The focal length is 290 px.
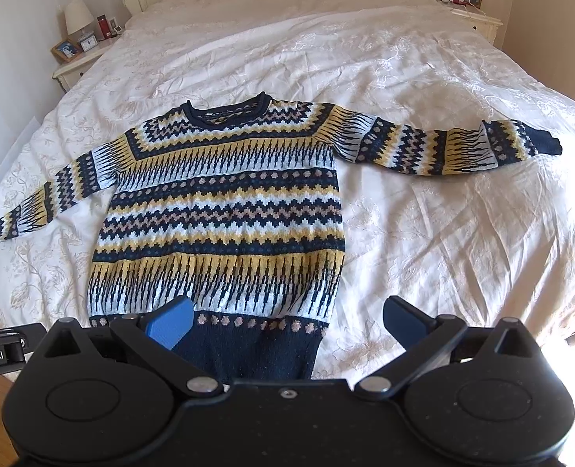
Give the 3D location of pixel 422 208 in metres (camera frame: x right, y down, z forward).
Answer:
(0.177, -0.034, 0.353)

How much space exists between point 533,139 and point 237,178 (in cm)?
48.3

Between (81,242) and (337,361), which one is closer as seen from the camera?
(337,361)

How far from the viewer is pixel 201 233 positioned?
14.55 inches

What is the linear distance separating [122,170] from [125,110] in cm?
19.8

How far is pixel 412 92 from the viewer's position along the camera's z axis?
1.545 feet

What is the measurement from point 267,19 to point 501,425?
931 mm

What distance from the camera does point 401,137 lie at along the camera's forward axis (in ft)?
1.37

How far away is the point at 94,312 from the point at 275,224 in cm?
27.7

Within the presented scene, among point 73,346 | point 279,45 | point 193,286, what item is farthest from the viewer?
point 279,45

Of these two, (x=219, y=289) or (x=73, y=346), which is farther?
(x=219, y=289)

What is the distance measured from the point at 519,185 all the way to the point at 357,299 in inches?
11.75

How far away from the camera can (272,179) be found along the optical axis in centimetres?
40.0

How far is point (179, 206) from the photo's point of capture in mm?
399

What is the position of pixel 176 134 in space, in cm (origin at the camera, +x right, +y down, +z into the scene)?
(-20.0, -18.0, 47.9)

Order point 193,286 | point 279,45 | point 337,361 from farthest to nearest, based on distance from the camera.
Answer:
point 279,45, point 193,286, point 337,361

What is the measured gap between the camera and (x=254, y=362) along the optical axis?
289 millimetres

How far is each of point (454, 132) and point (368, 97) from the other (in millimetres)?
164

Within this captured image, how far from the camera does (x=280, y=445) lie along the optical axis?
42 millimetres

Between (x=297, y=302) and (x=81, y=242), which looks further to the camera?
(x=81, y=242)

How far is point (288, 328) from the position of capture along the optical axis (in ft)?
0.97

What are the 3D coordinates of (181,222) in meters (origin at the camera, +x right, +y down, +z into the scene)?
(-0.145, -0.015, 0.381)

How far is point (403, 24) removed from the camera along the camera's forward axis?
2.065 ft
